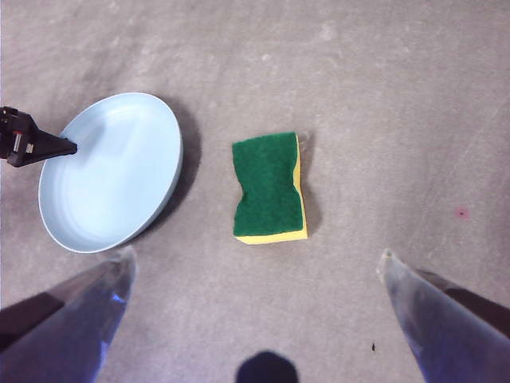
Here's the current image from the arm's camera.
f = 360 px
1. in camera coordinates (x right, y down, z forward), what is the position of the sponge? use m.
(0.008, 0.021, 0.328)
